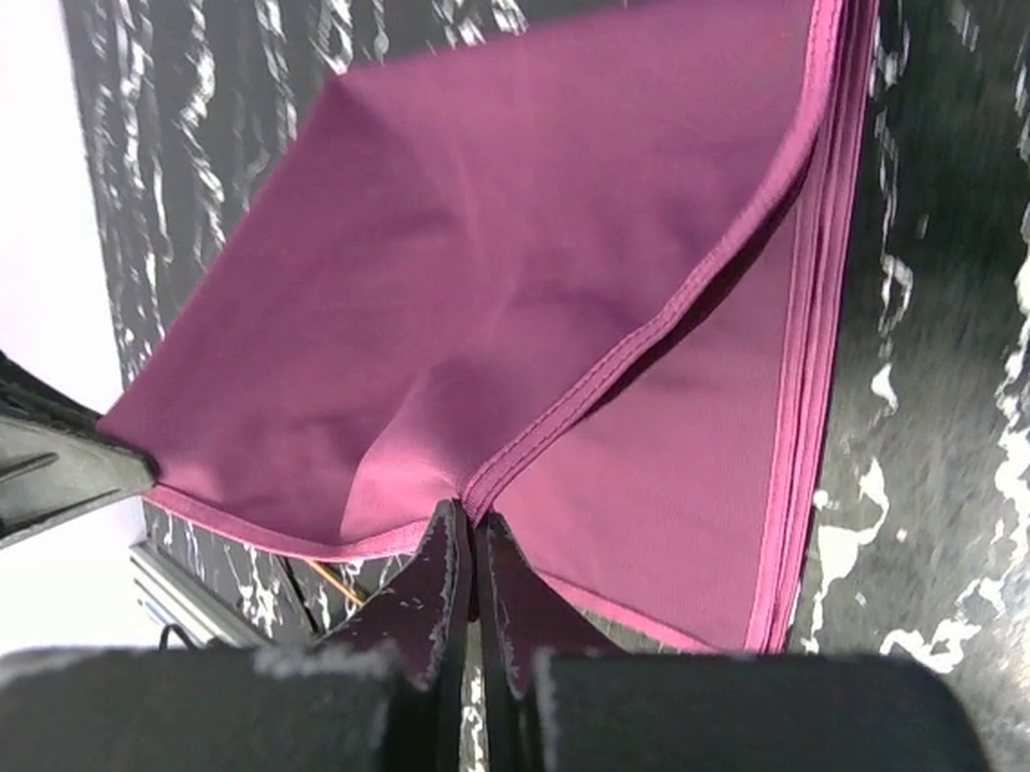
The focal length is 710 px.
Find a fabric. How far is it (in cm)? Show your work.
Pixel: (530, 281)
Edge pixels: (236, 235), (833, 325)
Apparent span = sqrt((833 - 236)^2 + (325 - 235)^2) = 604 px
True span ≈ 24.2 cm
Depth = focal length * true span / apparent span = 710 * 24.2 / 604 = 28.4 cm
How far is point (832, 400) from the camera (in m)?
0.239
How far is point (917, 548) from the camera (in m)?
0.231
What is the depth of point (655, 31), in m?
0.249
